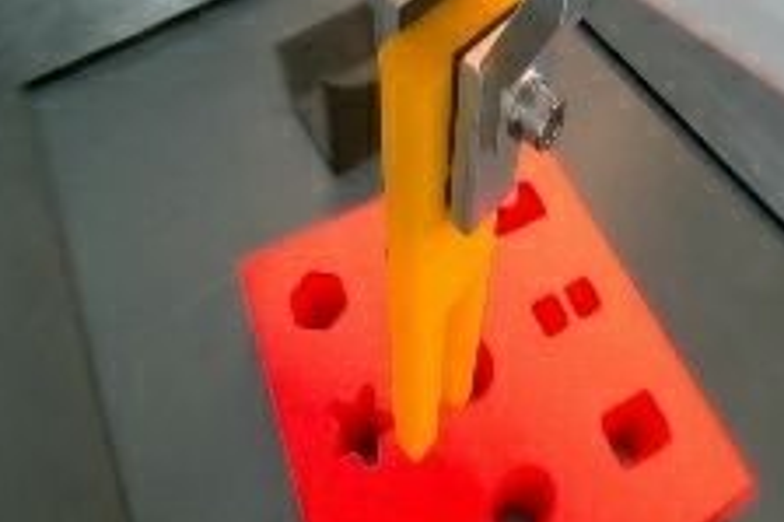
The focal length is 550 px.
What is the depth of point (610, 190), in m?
0.46
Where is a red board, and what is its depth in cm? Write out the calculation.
Pixel: (586, 457)
Endpoints: (303, 506), (668, 346)
Size in pixels = √((668 - 303)² + (506 - 346)²) = 399 px
Actual size ≈ 22.6 cm
Distance from the camera = focal length · actual size / size in pixels = 550 · 22.6 / 399 = 31.2 cm
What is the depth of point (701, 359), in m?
0.39
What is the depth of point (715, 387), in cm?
37.7
